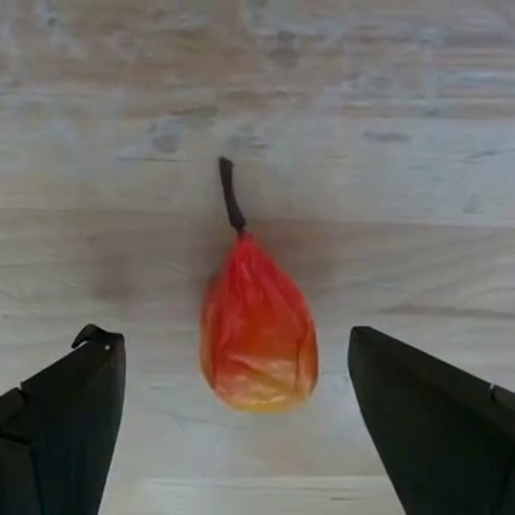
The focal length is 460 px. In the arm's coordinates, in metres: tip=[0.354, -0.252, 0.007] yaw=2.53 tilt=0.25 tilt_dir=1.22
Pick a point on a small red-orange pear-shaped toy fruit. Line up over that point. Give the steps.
Small red-orange pear-shaped toy fruit: at (256, 328)
Where the gripper would land: (235, 342)
Offset right in the image ≈ 0.002 m
Offset up in the image ≈ 0.016 m
Image right, in the arm's axes = (cos(yaw), sin(yaw)) = (cos(2.53), sin(2.53)) = (-0.819, 0.574)
Image up, in the arm's axes = (-sin(yaw), cos(yaw)) = (-0.574, -0.819)
Move = offset right × image right + offset up × image up = 0.002 × (-0.819, 0.574) + 0.016 × (-0.574, -0.819) = (-0.011, -0.012) m
Goal = tip + move = (0.354, -0.252) + (-0.011, -0.012) = (0.343, -0.264) m
Distance to move = √((-0.011)² + (-0.012)²) = 0.016 m
Lined up before the move (within 0.02 m)? 0.016 < 0.02, so yes
